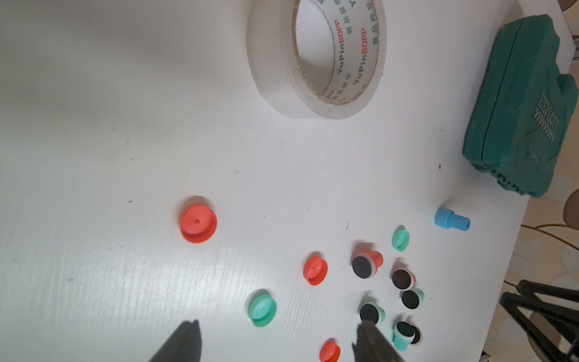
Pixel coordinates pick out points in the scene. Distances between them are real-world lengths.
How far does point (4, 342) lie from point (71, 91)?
0.451 ft

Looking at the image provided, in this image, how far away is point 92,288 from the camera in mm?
161

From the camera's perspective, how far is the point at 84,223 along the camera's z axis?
153mm

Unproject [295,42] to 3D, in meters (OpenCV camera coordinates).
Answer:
(0.003, -0.078, 0.162)

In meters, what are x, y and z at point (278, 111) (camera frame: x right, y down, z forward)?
(-0.009, -0.052, 0.213)

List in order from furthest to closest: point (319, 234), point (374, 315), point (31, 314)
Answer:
point (374, 315) → point (319, 234) → point (31, 314)

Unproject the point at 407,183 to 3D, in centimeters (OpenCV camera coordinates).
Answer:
(14.7, 0.3, 33.7)

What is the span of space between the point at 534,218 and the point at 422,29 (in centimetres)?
63.6

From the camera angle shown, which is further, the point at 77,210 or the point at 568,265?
the point at 568,265

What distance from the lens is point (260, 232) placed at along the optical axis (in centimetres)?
22.6

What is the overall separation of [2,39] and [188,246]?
14.4 cm

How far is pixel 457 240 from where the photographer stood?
0.448m

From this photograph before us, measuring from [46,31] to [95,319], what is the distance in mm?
159

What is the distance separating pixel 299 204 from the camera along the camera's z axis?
244mm

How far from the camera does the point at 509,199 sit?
54.7 centimetres

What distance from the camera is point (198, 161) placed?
18.5cm

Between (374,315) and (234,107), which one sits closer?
(234,107)

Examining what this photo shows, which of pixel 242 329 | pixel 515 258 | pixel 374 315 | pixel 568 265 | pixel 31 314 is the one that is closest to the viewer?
pixel 31 314

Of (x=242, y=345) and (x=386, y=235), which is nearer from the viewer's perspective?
(x=242, y=345)

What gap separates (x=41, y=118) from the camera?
13.5 centimetres

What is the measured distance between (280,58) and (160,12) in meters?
0.077

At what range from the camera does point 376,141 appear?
0.290m

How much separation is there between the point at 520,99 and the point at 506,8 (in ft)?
0.463
